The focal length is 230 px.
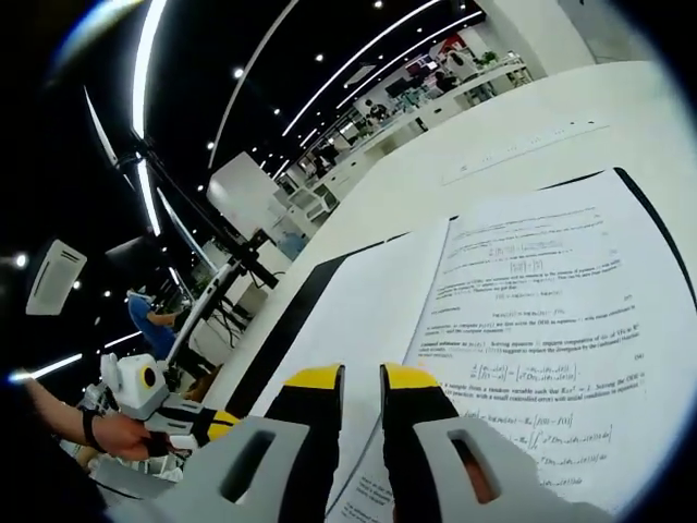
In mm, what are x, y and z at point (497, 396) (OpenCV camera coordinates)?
(66, 61, 81)

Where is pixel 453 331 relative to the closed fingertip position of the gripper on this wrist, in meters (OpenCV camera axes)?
(0.055, -0.022, 0.003)

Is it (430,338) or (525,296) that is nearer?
(525,296)

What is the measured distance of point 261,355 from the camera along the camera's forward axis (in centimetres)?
32.0

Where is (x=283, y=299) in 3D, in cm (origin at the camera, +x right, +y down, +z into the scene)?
(-14.7, 6.5, 44.4)

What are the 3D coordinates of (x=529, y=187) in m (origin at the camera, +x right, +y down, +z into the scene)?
(0.171, -0.078, 0.171)

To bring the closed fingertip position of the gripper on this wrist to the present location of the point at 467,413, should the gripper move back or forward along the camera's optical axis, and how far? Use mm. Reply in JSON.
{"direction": "back", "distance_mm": 41}

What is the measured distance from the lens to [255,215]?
403.4 centimetres

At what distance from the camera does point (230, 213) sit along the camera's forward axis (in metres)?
4.23

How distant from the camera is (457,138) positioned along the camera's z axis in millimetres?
438

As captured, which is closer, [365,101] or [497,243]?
[497,243]

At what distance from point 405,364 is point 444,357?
0.091 feet

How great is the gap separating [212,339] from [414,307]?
1.68 m

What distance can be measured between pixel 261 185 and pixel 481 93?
4645mm

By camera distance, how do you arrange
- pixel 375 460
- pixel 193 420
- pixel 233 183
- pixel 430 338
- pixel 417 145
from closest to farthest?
1. pixel 375 460
2. pixel 430 338
3. pixel 193 420
4. pixel 417 145
5. pixel 233 183

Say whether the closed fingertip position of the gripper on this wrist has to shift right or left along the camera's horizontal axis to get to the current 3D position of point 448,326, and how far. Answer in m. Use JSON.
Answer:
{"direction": "right", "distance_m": 0.054}

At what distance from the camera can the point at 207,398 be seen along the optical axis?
0.36 metres

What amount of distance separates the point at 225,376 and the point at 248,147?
5501 millimetres

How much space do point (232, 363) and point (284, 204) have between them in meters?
3.46

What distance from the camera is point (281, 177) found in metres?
5.07

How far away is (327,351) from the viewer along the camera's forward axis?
0.681 feet

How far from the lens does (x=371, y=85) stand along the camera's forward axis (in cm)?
458.2

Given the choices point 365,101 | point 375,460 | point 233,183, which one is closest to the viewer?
point 375,460

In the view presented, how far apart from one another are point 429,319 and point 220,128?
4.11 meters

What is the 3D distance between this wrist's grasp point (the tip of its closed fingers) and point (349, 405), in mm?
39

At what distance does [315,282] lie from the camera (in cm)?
38.7

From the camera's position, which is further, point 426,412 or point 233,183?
point 233,183
